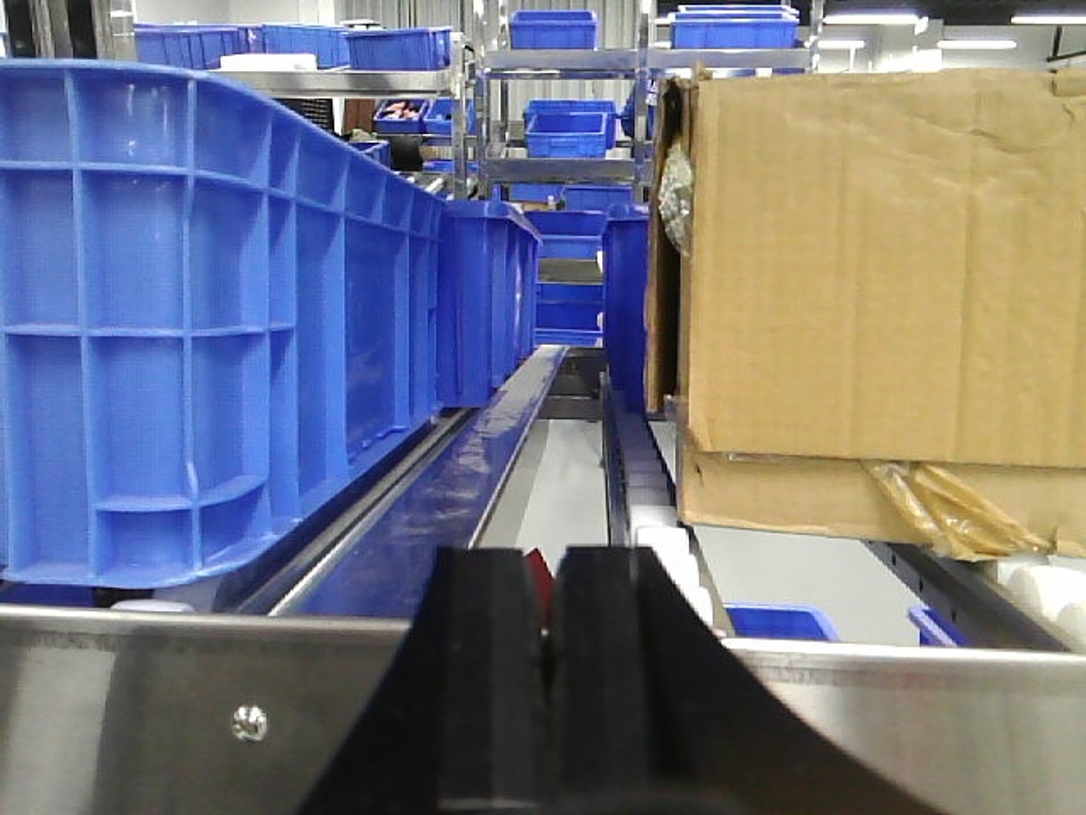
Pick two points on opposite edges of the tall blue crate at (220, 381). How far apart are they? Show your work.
True span ≈ 15.7 cm
Edge pixels: (220, 80), (220, 573)
Span in the image = 573 - 80 = 493 px
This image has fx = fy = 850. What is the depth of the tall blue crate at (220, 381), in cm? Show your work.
Depth = focal length · true span / span in the image = 850 · 15.7 / 493 = 27.1 cm
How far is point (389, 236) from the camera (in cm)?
48.3
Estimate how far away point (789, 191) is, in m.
0.346
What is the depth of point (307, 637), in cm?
22.3
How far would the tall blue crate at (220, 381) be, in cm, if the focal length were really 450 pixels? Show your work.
Depth = focal length · true span / span in the image = 450 · 15.7 / 493 = 14.3 cm
